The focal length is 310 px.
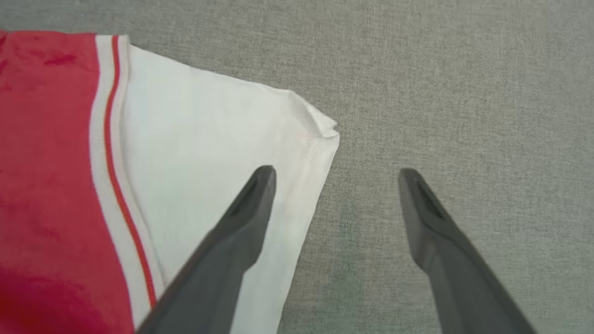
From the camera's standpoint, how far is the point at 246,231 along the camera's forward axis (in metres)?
0.09

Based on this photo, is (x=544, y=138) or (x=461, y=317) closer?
(x=461, y=317)

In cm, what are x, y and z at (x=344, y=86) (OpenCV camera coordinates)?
(2.7, -4.6, 17.2)

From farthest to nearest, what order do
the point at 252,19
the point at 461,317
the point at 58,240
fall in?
the point at 252,19 → the point at 58,240 → the point at 461,317

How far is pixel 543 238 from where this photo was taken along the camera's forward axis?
0.17 metres

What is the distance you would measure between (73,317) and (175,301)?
11.8 cm

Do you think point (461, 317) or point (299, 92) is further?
point (299, 92)

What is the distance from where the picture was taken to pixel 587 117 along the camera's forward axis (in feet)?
0.60

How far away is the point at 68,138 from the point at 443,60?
0.677ft

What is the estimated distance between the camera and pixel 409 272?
0.543 feet

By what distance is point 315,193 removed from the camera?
0.17 metres

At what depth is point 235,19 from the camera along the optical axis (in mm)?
170

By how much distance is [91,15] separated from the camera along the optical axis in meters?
0.16

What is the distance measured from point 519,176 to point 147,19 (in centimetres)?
23.0

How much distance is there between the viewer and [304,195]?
0.16 meters

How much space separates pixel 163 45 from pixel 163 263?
11.0cm

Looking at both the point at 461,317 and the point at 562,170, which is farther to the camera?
the point at 562,170

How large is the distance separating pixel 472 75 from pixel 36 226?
0.799 ft

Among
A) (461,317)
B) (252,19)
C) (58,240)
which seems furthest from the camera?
(252,19)

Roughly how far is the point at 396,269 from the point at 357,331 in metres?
0.04

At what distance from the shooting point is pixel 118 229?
15.3cm

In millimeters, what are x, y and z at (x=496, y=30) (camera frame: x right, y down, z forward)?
(130, -89, 183)

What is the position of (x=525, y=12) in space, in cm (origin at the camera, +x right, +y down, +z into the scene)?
(15.4, -10.4, 18.6)
